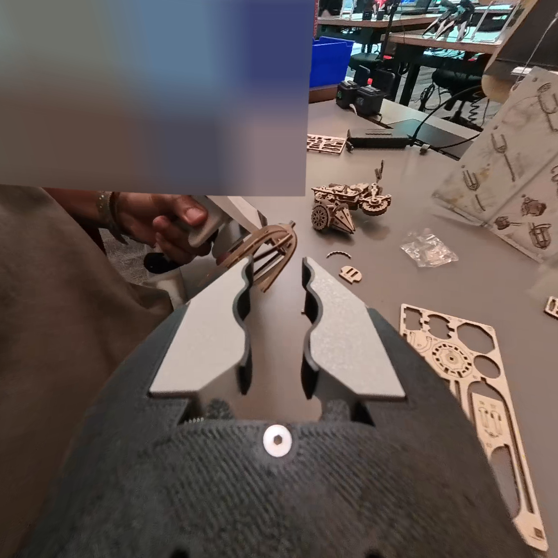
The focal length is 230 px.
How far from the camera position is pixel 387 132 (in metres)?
0.542

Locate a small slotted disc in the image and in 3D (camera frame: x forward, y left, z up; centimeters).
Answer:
[350, 274], at (29.5, -9.0, 0.6)

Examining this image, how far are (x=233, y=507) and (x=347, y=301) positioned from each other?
0.073 meters

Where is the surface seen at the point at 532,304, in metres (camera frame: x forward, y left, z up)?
(0.262, -0.285, -0.028)

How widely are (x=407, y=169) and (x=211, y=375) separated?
0.550m

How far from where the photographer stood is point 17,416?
130 millimetres

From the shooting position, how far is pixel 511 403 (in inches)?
7.79

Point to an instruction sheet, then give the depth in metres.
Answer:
(513, 181), 0.315 metres

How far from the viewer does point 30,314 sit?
0.158m

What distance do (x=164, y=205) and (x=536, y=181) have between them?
0.449m

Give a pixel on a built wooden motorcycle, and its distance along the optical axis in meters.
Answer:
(347, 205), 0.335 meters

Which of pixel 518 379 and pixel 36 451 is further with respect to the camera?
pixel 518 379

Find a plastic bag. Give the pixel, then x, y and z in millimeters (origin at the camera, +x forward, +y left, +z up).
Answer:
(428,250), at (317, -203, 39)

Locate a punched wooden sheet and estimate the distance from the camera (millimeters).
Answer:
(452, 362), 222 millimeters

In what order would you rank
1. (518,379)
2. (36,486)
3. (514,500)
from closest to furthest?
(36,486) → (514,500) → (518,379)

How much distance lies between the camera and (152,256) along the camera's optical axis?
0.246 meters

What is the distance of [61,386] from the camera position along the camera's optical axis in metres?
0.148

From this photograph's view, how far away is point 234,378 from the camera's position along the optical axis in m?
0.069

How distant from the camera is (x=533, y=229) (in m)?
0.305

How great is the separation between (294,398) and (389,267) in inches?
7.95

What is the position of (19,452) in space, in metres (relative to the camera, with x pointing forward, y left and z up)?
(0.124, 0.137, -0.092)

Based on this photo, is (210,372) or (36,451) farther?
(36,451)
